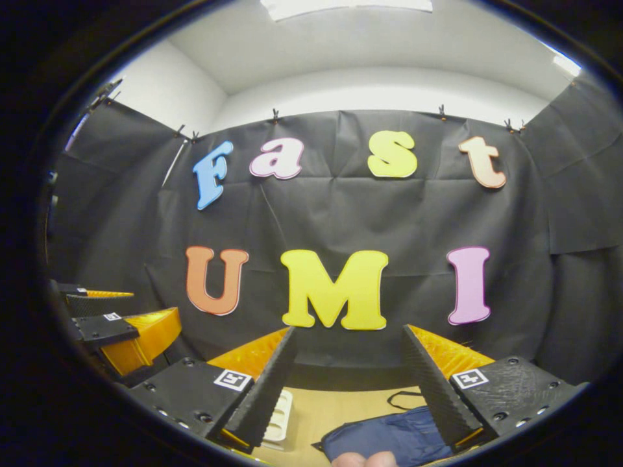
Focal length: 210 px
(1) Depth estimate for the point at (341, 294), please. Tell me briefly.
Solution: Somewhere near 65.1cm.
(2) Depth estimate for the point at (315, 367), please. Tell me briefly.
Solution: Somewhere near 61.3cm.
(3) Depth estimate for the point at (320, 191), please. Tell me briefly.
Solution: Somewhere near 75.2cm.
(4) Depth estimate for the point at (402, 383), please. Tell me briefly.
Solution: Somewhere near 54.2cm.
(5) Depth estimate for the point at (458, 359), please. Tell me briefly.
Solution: Somewhere near 7.4cm.
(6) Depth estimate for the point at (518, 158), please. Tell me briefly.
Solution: Somewhere near 53.6cm.
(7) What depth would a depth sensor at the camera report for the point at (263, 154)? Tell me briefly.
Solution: The point at (263, 154) sits about 85.6cm away.
